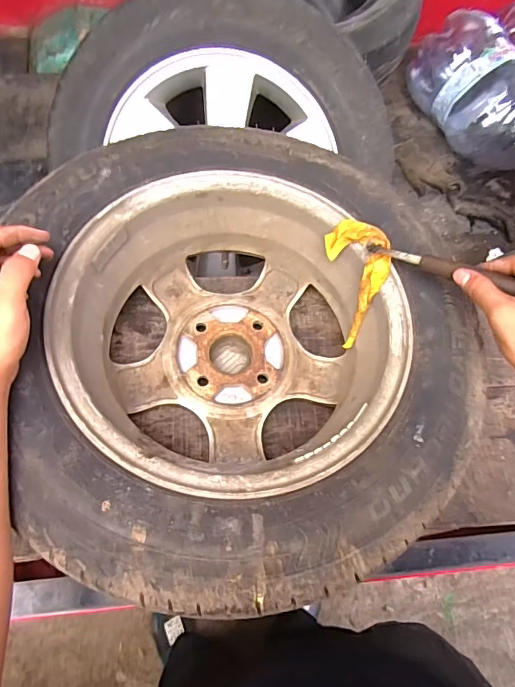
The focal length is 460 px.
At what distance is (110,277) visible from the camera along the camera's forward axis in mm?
505

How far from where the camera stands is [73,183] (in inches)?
18.75

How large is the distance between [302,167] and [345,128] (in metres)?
0.21

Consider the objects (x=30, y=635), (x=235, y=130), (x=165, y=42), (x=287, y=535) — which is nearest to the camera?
(x=287, y=535)

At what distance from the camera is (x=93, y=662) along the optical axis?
46.10 inches

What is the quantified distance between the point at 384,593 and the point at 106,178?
1.27 meters

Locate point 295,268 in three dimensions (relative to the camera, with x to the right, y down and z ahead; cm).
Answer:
(5.0, -9.9, 59.7)

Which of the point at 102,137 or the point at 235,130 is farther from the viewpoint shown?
the point at 102,137

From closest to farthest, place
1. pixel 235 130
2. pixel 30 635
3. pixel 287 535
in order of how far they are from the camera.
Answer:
pixel 287 535 → pixel 235 130 → pixel 30 635

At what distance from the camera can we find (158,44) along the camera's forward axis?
2.106ft

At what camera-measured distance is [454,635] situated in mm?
1217

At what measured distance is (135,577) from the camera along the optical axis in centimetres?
34.4

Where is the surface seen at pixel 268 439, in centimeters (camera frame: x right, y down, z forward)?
(1.4, 11.7, 55.7)

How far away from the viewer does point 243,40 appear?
25.33 inches

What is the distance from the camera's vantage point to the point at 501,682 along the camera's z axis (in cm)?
118.4

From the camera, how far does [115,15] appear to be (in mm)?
617

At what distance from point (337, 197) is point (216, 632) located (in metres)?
1.13

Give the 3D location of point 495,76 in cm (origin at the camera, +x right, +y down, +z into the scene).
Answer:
(60.9, -68.2, 113.8)

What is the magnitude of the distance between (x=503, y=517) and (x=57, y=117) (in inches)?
32.53

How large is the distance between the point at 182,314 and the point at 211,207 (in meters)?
0.14

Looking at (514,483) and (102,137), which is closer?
(514,483)

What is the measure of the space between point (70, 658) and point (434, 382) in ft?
4.04

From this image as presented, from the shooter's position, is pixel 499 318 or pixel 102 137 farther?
pixel 102 137
